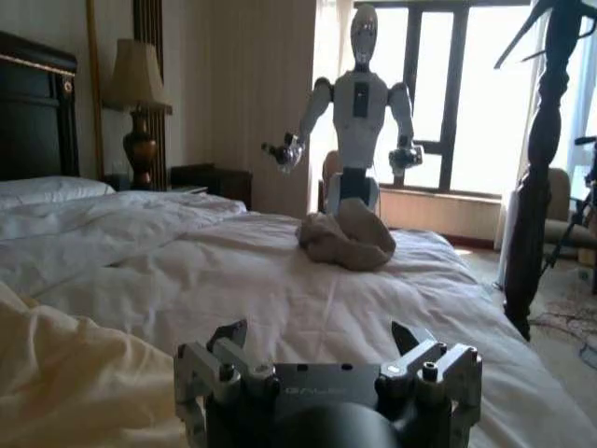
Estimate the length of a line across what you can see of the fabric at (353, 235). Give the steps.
Physical size ≈ 28.5 cm
Endpoints: (309, 257), (381, 222)
Size in the image = √((381 - 309)² + (257 - 222)²) = 80 px
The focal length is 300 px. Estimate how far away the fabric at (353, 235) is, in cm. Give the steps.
Depth = focal length × physical size / size in the image = 300 × 28.5 / 80 = 106.9 cm
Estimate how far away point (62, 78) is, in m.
1.74
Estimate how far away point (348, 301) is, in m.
0.71
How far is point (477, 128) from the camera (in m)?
4.03
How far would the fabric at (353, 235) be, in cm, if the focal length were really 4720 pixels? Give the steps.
Depth = focal length × physical size / size in the image = 4720 × 28.5 / 80 = 1681.5 cm
